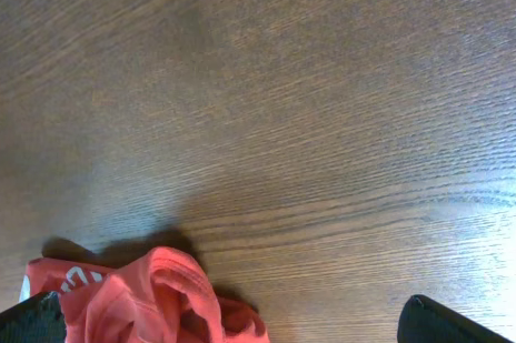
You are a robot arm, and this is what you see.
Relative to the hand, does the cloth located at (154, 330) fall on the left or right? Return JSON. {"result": "left"}
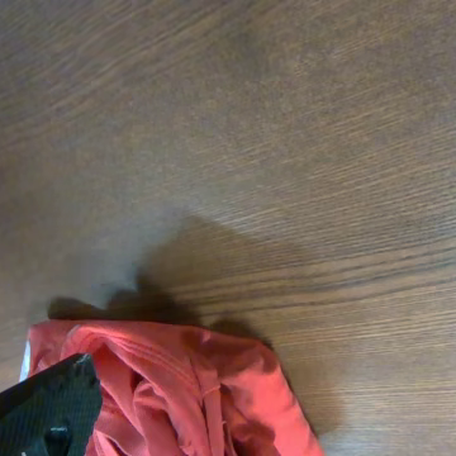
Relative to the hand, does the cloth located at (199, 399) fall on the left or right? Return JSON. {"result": "left"}
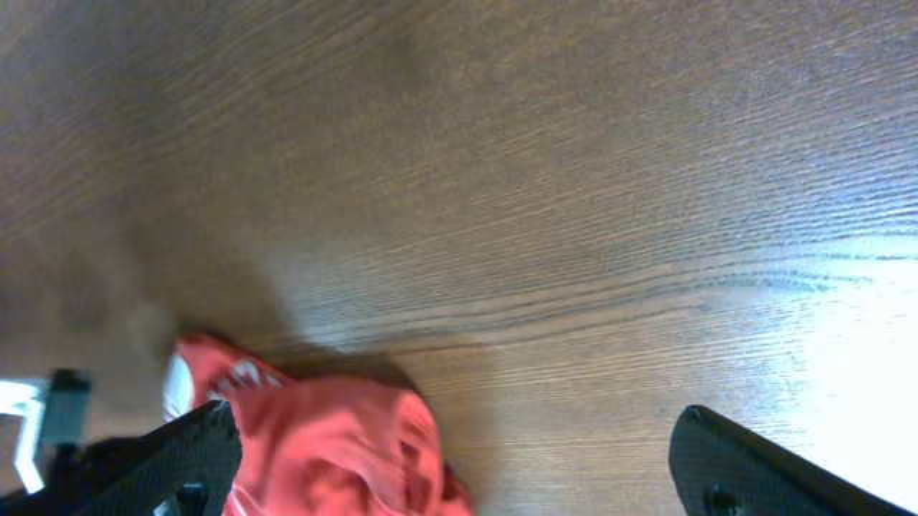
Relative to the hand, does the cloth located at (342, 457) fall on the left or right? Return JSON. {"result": "left"}
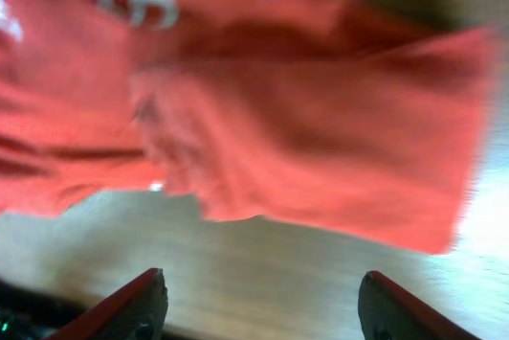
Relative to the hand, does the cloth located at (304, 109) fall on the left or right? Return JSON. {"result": "right"}
